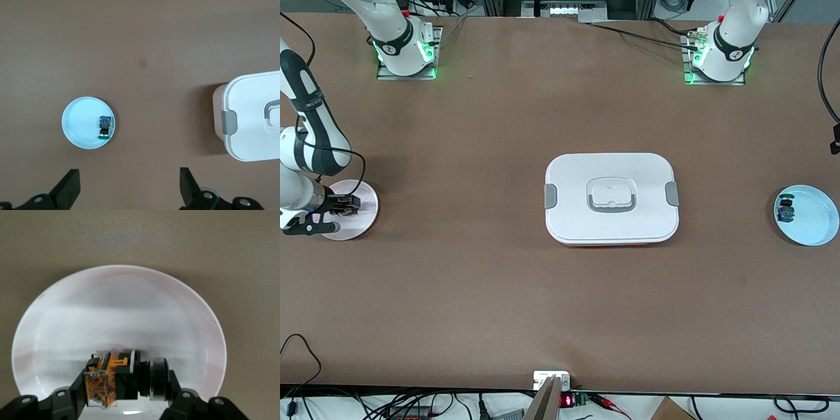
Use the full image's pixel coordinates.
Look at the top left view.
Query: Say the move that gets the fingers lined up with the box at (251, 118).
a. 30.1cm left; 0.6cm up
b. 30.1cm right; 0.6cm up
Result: b
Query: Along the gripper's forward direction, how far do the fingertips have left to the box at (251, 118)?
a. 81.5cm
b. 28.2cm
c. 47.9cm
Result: b
